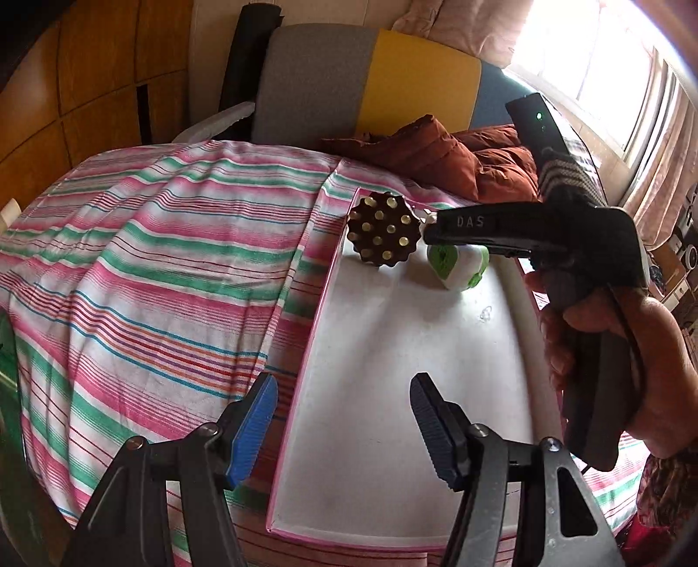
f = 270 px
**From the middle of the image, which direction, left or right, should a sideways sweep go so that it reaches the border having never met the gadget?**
left

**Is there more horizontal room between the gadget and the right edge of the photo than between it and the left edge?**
no

